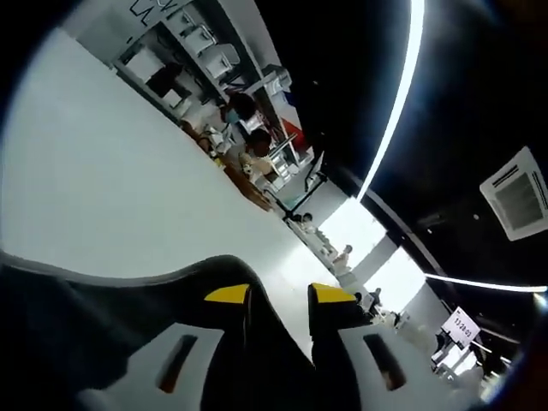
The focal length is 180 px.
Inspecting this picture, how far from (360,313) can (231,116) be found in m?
1.463

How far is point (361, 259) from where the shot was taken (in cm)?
501.3

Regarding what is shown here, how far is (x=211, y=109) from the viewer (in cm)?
120.8

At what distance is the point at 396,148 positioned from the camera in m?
2.570

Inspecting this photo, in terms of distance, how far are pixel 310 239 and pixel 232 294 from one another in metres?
3.077

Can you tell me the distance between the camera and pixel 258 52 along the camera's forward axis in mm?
2095

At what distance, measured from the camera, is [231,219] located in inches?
17.03

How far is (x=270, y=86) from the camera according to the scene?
7.147ft

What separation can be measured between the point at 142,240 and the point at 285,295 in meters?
0.274

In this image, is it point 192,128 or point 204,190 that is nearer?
point 204,190

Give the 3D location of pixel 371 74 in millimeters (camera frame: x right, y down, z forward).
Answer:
(1246, -1735, 1681)

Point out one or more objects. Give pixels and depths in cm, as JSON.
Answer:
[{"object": "white table", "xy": [128, 188], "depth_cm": 16.3}]

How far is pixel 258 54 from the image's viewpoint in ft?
6.953

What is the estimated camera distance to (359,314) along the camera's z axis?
0.071 metres

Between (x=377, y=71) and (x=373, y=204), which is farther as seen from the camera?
(x=373, y=204)

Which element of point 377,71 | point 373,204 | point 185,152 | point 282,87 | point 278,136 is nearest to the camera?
point 185,152

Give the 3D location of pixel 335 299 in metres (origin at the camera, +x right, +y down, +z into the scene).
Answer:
(0.032, 0.052, 0.087)

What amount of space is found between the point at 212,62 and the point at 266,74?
103.3 centimetres
